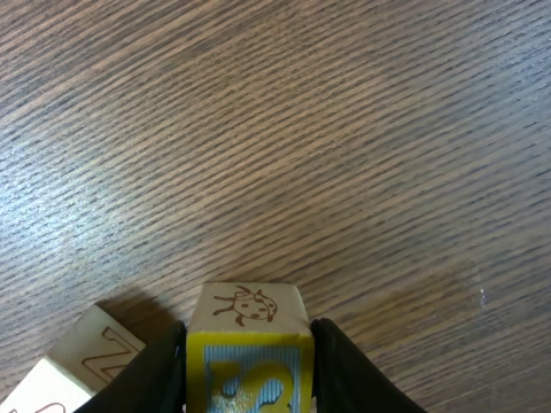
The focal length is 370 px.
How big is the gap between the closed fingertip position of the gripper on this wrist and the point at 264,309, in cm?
0.8

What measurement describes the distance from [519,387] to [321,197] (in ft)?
0.302

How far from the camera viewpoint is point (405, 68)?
106mm

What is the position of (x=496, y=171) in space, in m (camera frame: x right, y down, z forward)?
(0.065, -0.010, 0.113)

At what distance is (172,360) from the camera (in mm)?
76

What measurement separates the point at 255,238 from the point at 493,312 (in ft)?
0.259

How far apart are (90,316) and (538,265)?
0.137 metres

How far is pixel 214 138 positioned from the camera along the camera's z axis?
0.106 m

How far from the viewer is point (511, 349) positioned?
12.3 cm

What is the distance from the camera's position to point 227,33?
102 millimetres

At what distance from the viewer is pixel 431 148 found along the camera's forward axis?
0.110m

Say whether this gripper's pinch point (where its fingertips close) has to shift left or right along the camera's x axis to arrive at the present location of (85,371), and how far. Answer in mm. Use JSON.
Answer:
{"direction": "left", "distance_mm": 40}

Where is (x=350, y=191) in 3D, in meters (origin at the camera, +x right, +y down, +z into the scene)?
(0.022, -0.005, 0.111)

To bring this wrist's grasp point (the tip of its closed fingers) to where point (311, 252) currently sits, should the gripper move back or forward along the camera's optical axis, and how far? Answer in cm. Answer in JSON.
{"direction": "forward", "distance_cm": 1.9}

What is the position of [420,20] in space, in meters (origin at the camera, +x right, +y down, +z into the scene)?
(0.040, -0.051, 0.104)

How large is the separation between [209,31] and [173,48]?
11 millimetres

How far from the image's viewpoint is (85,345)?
96 mm

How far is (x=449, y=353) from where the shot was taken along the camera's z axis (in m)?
0.122

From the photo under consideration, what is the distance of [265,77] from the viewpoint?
0.342 feet

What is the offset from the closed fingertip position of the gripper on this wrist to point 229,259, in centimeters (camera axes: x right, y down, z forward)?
(-0.7, -1.8, 1.8)

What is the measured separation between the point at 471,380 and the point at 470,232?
5.0 cm

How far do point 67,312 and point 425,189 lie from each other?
116mm
